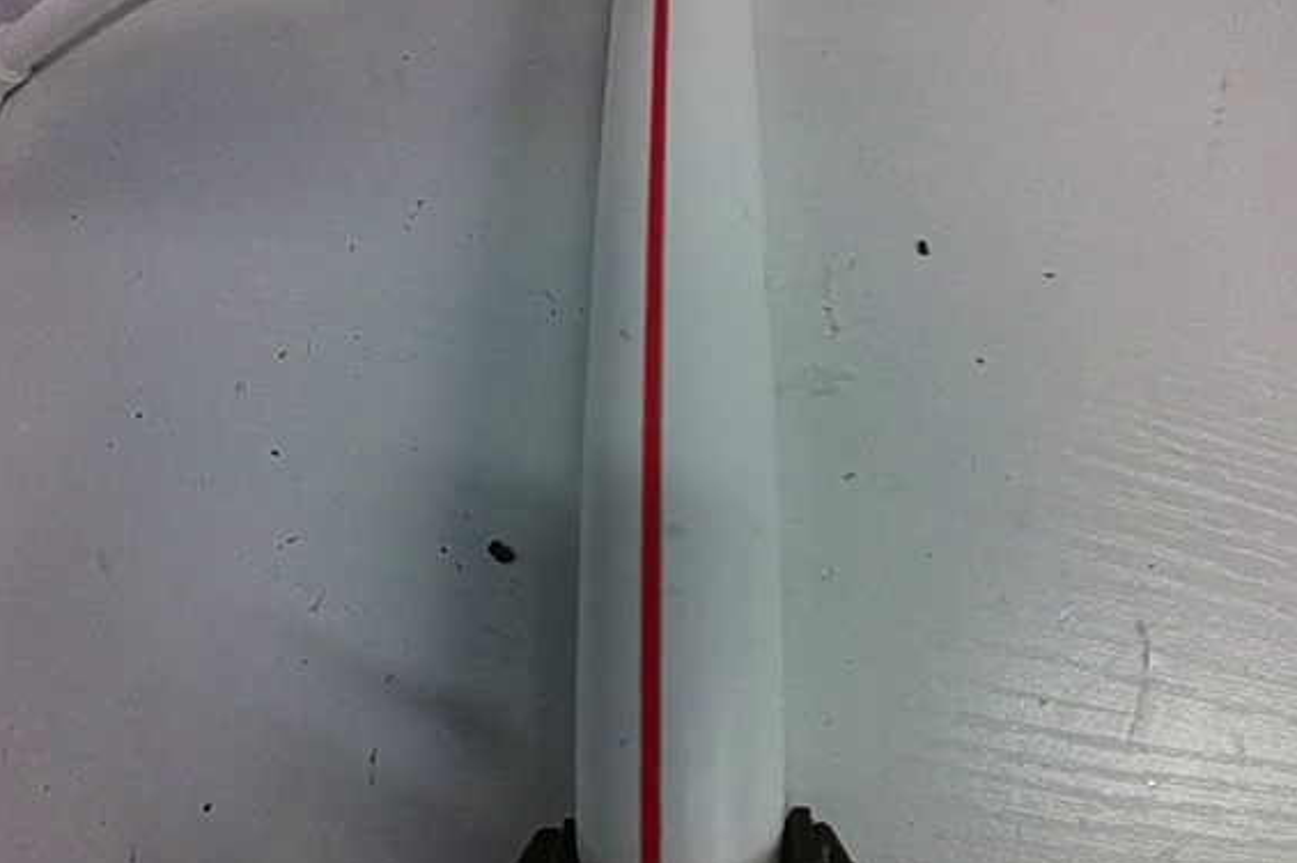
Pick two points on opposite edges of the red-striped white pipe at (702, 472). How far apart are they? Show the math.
True size: about 2.6 cm
Endpoints: (584, 472), (774, 472)
Apparent size = 774 - 584 = 190 px
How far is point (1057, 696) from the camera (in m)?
0.093
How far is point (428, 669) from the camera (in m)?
0.116
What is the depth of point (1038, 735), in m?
0.092
